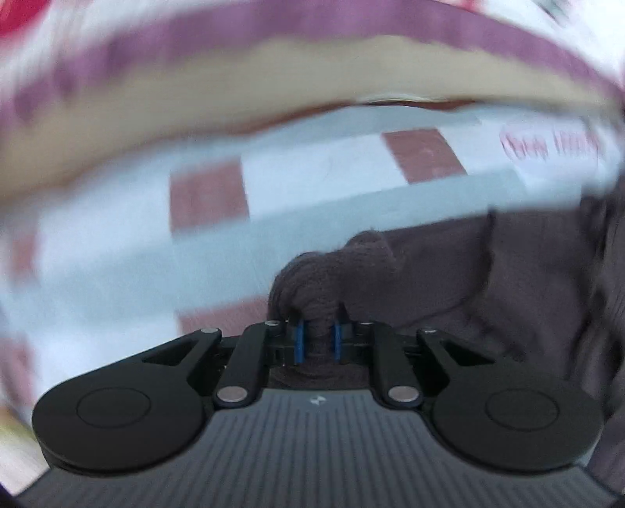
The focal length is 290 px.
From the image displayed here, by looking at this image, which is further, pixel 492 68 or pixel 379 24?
pixel 492 68

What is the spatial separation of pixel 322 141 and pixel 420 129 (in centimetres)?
9.9

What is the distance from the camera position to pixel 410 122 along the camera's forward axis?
0.257 metres

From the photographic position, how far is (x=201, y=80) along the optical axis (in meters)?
0.165

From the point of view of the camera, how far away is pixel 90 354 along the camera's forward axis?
15.7 centimetres

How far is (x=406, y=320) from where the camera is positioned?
0.175m

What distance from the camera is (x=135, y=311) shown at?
6.82 inches

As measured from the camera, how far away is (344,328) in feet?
0.387

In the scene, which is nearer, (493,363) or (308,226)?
(493,363)

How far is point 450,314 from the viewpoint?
17.9 cm

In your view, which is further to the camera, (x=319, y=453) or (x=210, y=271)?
(x=210, y=271)

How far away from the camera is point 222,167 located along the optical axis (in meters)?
0.223

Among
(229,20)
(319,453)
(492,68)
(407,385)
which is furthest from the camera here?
(492,68)

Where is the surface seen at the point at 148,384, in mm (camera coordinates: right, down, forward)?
(-41, 33, 57)

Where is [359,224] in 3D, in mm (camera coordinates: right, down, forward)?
(30, -17, 207)

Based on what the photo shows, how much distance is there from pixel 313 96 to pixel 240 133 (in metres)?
0.069

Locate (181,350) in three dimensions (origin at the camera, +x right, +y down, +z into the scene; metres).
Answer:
(-0.044, 0.033, 0.083)

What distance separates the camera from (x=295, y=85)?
199mm

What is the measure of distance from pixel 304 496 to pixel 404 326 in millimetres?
152

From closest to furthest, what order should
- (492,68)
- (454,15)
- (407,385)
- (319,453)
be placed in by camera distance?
(319,453), (407,385), (454,15), (492,68)

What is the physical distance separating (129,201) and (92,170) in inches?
2.09

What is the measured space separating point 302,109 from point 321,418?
9.11 inches

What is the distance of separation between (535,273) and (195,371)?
0.746 feet
